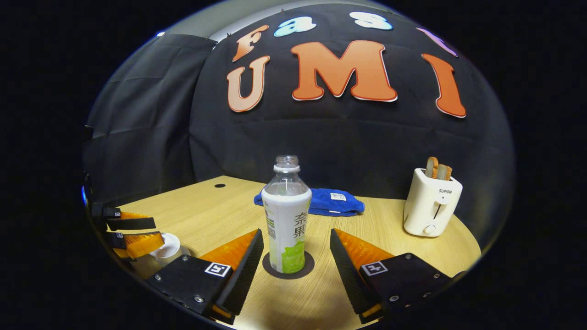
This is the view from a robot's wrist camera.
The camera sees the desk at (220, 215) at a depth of 14 inches.
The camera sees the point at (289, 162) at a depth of 6 inches.
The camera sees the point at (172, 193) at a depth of 18 inches.
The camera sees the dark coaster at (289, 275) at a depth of 7 inches.
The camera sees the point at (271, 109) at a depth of 21 inches.
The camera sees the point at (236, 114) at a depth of 24 inches.
